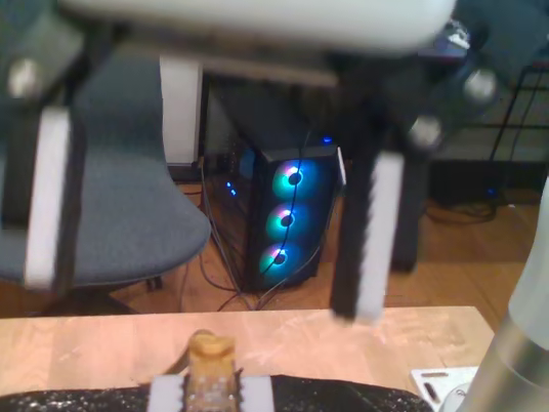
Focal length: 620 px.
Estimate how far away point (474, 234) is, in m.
2.17
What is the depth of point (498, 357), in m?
0.55
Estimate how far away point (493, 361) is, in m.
0.56
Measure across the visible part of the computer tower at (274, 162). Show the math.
True size ≈ 57.0 cm
Endpoints: (274, 88), (274, 285)
Apparent size = 285 - 88 = 197 px
